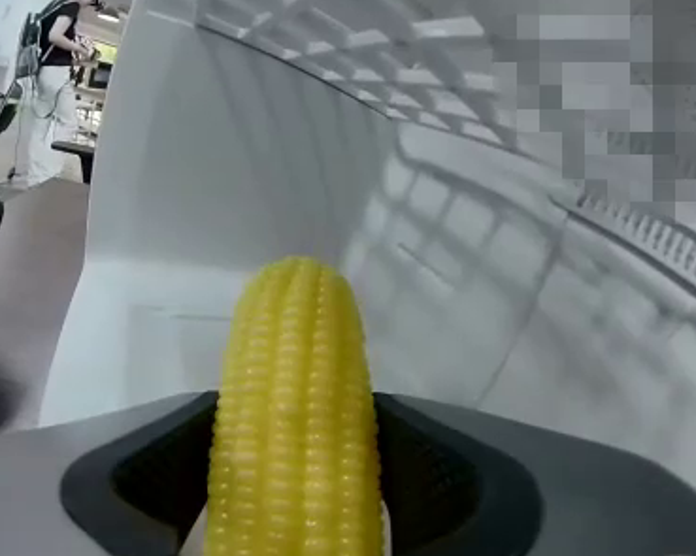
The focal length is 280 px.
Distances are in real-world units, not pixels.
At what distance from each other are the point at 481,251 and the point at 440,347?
2.59 inches

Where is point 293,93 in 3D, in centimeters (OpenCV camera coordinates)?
(-3.2, -11.8, 15.7)

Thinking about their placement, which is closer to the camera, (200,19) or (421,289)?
(200,19)

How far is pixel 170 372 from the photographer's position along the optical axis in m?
0.124

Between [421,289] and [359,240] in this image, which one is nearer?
[421,289]

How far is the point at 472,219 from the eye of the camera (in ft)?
0.579

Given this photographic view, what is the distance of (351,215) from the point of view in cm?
23.7

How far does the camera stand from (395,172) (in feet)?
0.736

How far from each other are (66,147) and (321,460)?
51.10 inches

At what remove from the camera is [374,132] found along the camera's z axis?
20.3 cm

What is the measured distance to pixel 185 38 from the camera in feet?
0.353

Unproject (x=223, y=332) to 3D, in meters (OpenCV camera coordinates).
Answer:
(-0.076, 0.035, 0.166)

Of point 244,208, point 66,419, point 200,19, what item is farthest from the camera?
point 244,208

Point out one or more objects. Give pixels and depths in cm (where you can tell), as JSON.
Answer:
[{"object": "yellow corn cob", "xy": [295, 490], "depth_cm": 7.6}, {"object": "white wire shelf", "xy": [602, 255]}]

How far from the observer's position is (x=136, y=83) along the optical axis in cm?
10.8

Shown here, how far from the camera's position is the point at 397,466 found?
9.3 centimetres

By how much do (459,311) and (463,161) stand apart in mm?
100

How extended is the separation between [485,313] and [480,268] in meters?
0.027
